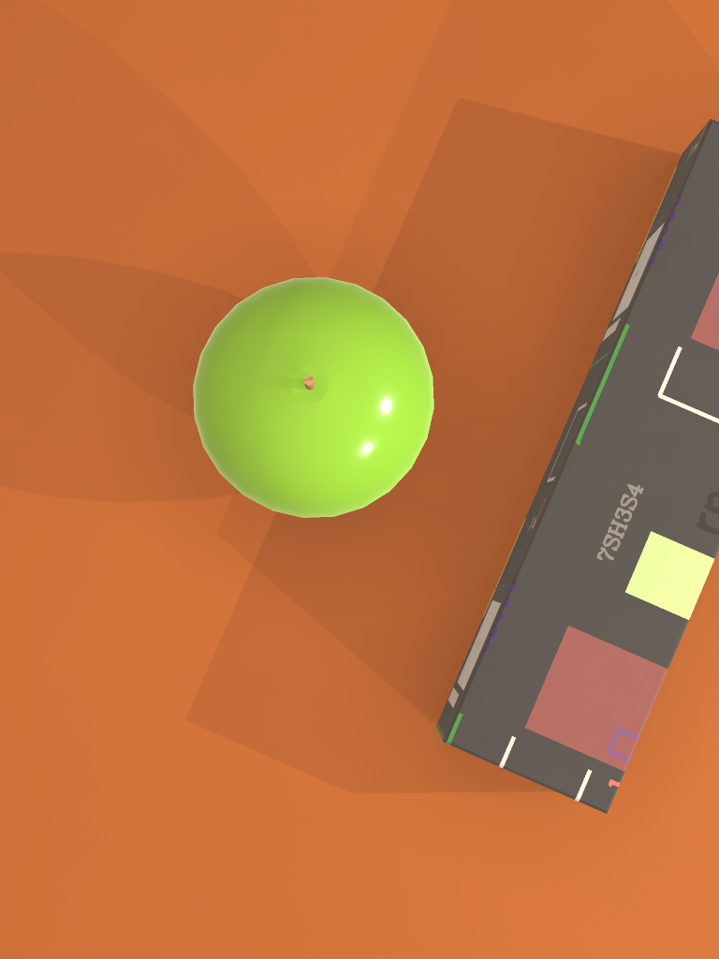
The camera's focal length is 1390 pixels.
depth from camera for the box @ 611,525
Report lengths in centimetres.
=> 38.4
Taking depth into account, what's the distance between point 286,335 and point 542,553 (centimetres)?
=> 9.3
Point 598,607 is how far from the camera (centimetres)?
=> 38.3
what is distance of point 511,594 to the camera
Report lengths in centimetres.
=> 38.3
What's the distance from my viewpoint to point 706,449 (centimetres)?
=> 38.5
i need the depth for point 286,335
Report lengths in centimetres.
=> 36.2
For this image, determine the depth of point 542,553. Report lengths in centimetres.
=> 38.3
